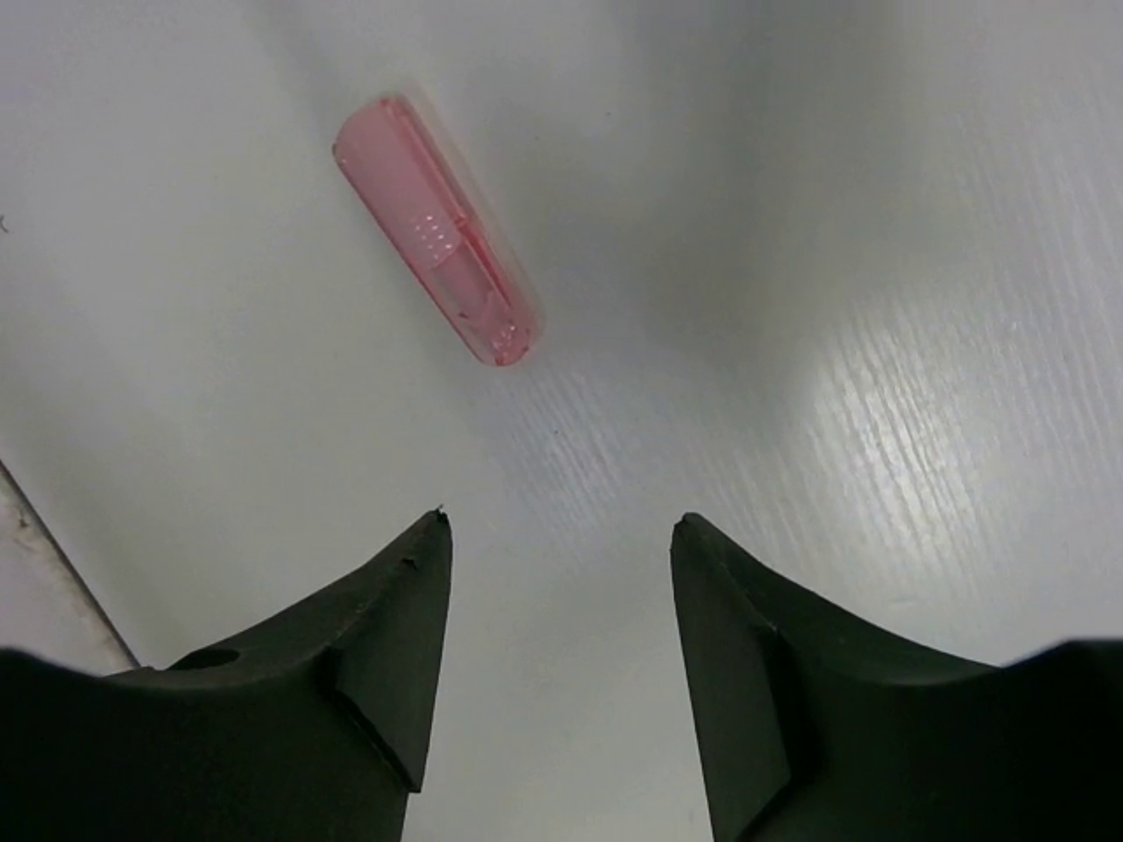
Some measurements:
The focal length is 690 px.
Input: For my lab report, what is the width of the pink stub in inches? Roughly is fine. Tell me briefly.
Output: Something like 1 inch.
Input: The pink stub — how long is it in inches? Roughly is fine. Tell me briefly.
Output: 3 inches or so.
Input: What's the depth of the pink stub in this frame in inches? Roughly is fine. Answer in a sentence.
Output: The pink stub sits about 8 inches away.
